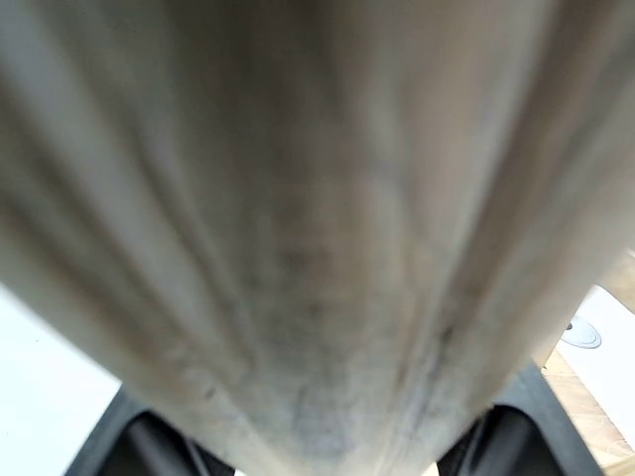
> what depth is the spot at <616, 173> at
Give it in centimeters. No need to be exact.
6 centimeters
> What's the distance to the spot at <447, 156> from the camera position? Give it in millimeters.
61 millimeters
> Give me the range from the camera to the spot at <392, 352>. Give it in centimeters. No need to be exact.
6 centimeters
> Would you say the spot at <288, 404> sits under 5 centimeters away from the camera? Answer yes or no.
No
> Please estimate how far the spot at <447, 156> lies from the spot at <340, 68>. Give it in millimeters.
27 millimeters
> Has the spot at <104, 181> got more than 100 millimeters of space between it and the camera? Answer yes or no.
No
